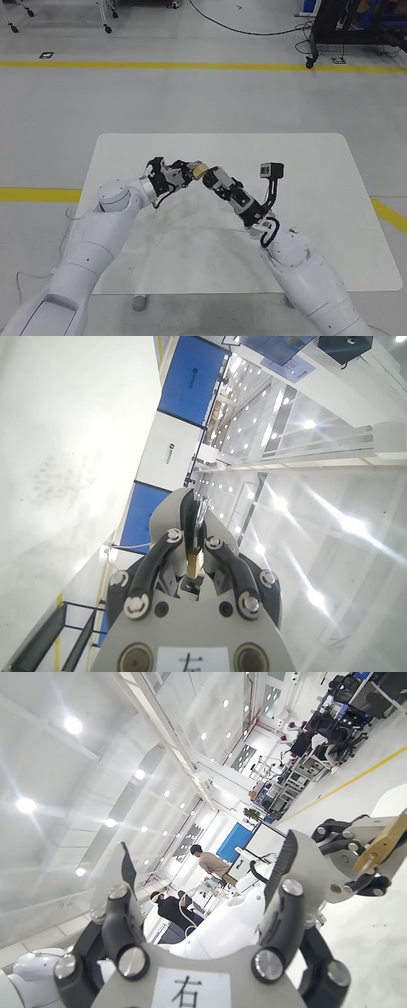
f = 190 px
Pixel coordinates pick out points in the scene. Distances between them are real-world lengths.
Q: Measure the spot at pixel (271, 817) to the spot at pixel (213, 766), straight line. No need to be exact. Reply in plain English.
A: Looks like 2.6 m.
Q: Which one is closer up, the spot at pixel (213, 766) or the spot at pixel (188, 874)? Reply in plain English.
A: It looks like the spot at pixel (213, 766) is nearer.
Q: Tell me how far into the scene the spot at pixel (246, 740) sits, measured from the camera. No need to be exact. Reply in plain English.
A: The spot at pixel (246, 740) sits about 6.6 m away.
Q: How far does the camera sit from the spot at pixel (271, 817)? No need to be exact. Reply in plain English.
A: The depth is 6.2 m.
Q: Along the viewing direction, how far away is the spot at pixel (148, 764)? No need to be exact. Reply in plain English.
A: Looks like 4.3 m.
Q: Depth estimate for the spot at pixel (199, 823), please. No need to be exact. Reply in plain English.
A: Depth: 6.8 m.
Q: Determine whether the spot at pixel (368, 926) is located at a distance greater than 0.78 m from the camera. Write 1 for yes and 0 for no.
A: 0
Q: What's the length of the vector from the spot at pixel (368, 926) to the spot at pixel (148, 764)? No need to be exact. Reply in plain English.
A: Roughly 4.7 m.
